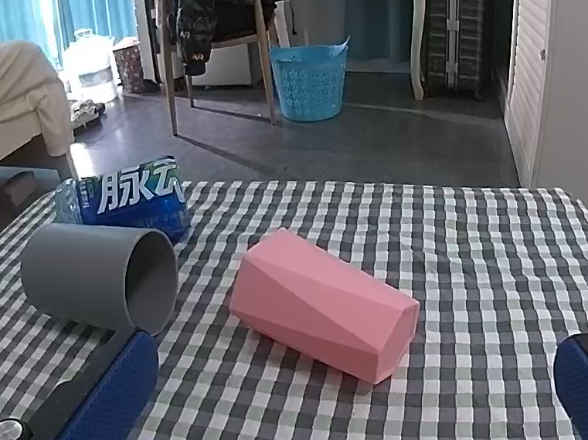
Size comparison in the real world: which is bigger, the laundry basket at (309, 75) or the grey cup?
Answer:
The laundry basket
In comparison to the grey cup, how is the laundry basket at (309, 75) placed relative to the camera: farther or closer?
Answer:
Farther
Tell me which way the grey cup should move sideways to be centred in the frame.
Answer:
Right
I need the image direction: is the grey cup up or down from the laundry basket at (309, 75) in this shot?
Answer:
Down
